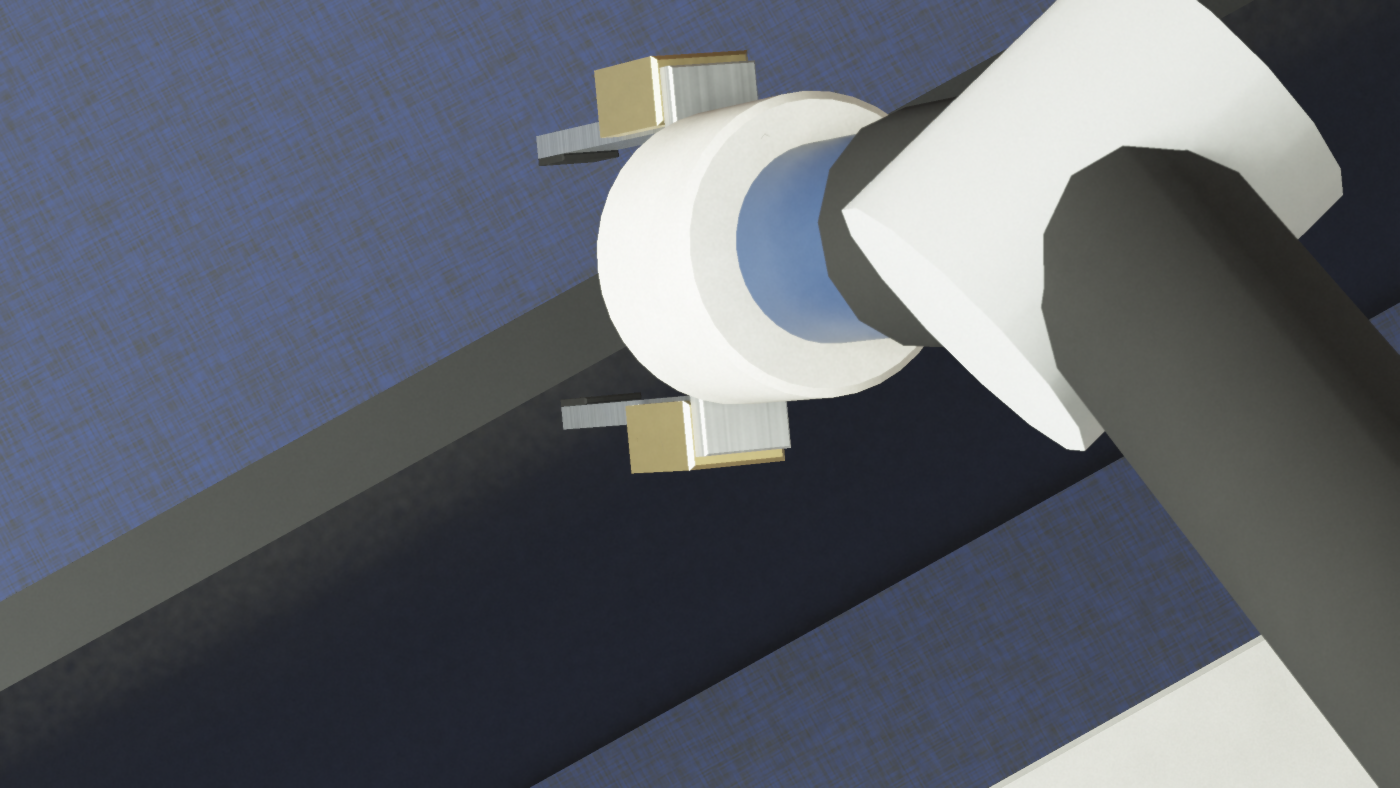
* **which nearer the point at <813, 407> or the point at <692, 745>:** The point at <813, 407>.
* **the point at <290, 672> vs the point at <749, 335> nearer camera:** The point at <749, 335>.
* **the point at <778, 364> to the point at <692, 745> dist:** 47in.
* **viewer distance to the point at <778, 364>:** 40in.
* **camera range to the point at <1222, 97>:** 35in.
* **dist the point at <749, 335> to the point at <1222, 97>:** 6in.
